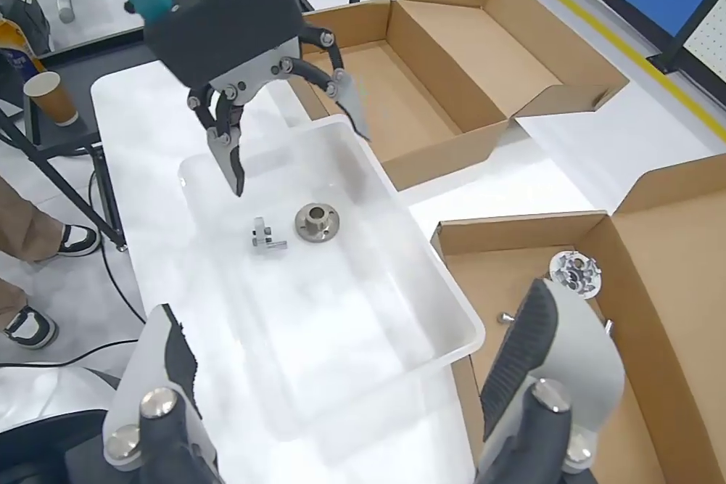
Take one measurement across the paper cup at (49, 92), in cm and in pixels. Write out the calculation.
Real size ≈ 11.8 cm
Edges: (34, 76), (76, 119)
Apparent size = √((76 - 34)² + (119 - 76)²) = 60 px
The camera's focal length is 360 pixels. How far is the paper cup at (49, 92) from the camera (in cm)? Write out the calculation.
Depth = focal length · real size / apparent size = 360 · 11.8 / 60 = 70.8 cm
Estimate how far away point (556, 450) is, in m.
0.07
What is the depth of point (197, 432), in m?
0.08
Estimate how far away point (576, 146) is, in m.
1.16
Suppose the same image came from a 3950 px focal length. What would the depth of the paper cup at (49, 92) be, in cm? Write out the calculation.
Depth = focal length · real size / apparent size = 3950 · 11.8 / 60 = 776.8 cm
